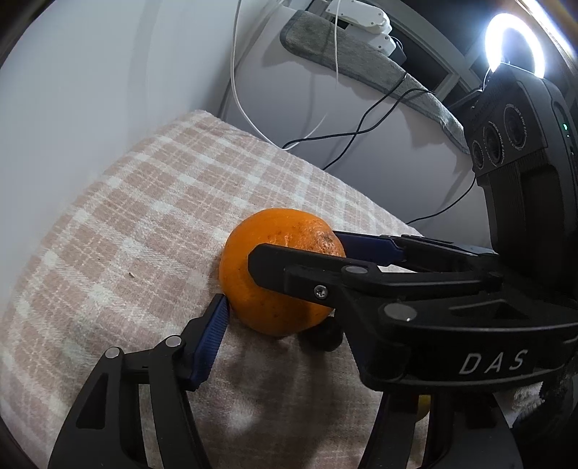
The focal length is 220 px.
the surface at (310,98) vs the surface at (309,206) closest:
The surface at (309,206)
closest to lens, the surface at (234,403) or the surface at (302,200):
The surface at (234,403)
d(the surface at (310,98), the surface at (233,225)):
30.1 centimetres
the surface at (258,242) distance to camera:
10.7 centimetres
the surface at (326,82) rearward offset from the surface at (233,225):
13.7 centimetres
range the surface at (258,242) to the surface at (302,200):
12.4 centimetres
